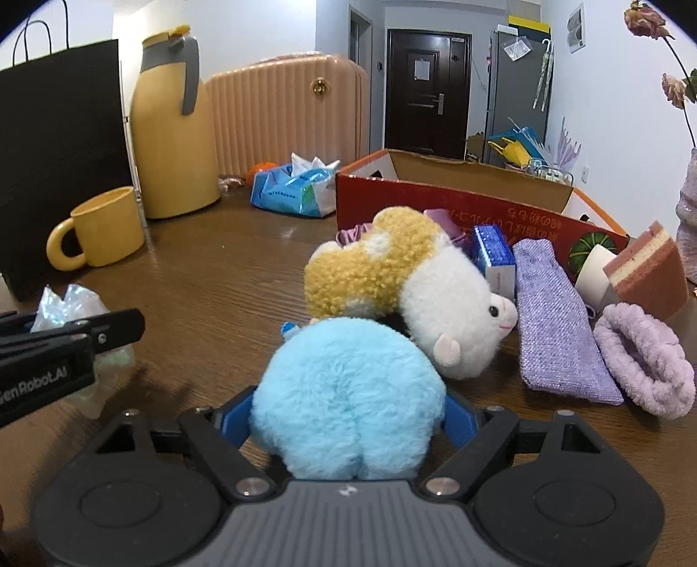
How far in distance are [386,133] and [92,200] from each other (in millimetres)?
4711

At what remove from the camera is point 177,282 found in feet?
0.934

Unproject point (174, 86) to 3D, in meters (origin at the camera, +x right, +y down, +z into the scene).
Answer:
(-0.249, -0.324, 0.326)

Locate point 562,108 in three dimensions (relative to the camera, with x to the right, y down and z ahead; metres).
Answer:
(1.605, -1.545, 1.673)

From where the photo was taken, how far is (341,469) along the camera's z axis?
0.109 m

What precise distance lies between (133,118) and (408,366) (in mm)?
514

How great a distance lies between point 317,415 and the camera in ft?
0.384

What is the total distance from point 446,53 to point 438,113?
93.9 cm

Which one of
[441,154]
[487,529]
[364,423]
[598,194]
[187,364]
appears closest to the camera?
[487,529]

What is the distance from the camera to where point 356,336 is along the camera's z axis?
14.1 cm

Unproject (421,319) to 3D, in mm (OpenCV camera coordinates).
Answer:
(40, 3, 175)

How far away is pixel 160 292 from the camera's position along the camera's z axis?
0.270 meters

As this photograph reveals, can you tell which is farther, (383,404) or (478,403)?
(478,403)

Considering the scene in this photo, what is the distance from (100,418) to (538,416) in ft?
0.891

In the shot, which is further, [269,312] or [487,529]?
[269,312]

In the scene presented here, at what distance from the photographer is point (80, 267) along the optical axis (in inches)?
12.78

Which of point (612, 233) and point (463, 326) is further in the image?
point (612, 233)

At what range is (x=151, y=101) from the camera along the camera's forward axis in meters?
0.325

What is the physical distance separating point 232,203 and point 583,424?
1.720ft

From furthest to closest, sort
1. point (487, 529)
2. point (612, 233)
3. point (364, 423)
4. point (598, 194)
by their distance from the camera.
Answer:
point (598, 194), point (612, 233), point (364, 423), point (487, 529)

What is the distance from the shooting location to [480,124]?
3.650 m

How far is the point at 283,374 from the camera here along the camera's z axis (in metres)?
0.130

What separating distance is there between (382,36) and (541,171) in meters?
3.423
